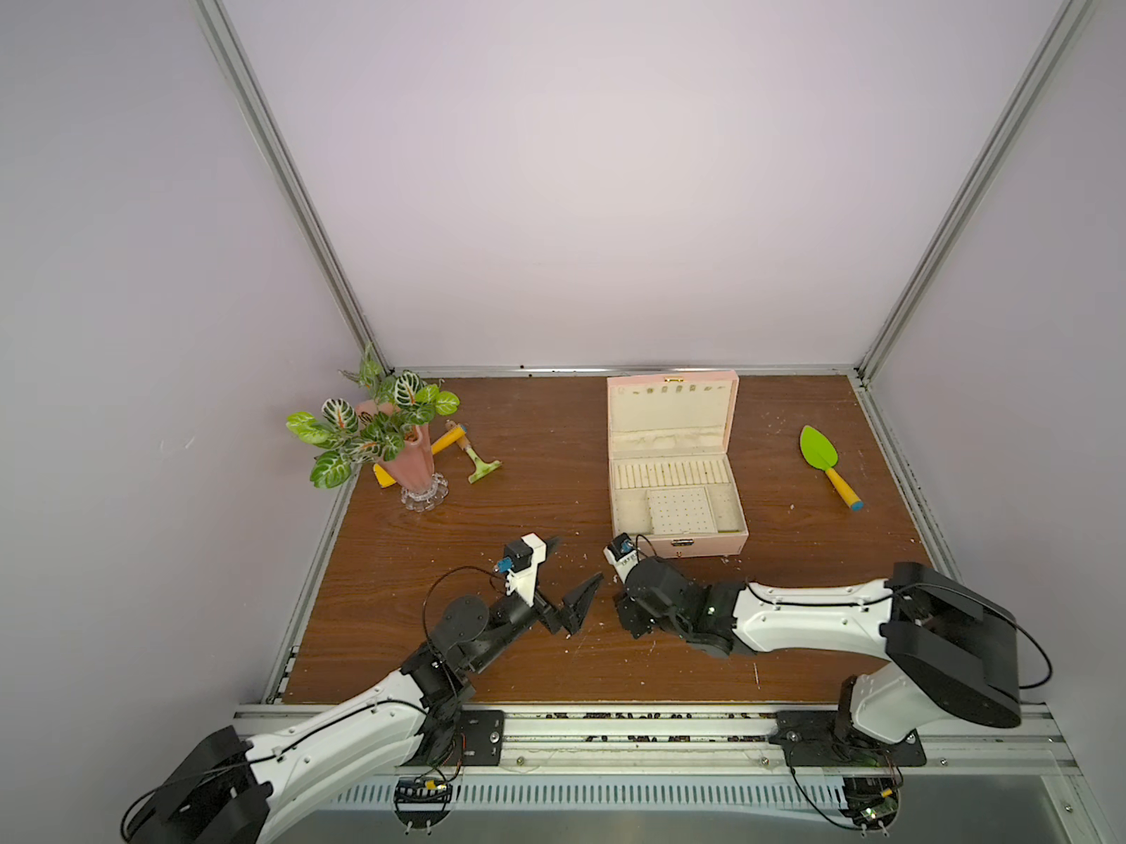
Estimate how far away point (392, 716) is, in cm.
56.6
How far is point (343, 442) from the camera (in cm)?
76.6
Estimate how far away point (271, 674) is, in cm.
86.6
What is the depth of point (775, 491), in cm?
102.3
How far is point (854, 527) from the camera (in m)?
0.98
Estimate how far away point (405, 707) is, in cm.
58.1
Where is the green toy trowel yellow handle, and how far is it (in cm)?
(817, 449), 109.1 cm
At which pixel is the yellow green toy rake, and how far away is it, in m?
(482, 468), 1.056 m
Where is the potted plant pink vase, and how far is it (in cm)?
(389, 427), 87.4 cm
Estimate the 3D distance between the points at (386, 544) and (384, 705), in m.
0.43
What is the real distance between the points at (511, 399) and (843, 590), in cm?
84.3
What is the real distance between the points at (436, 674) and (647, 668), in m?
0.34
